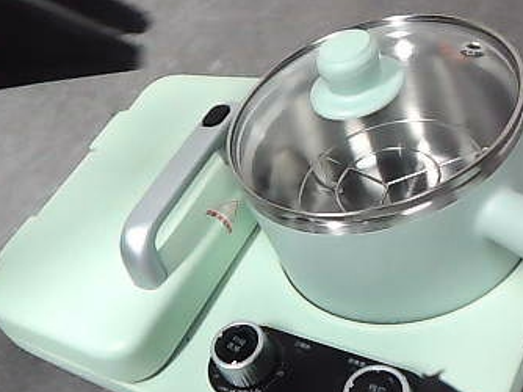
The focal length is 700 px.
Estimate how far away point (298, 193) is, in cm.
38.0
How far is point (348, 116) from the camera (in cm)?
35.4
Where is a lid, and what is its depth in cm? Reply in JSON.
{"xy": [364, 134], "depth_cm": 36.8}
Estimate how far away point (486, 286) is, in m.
0.373
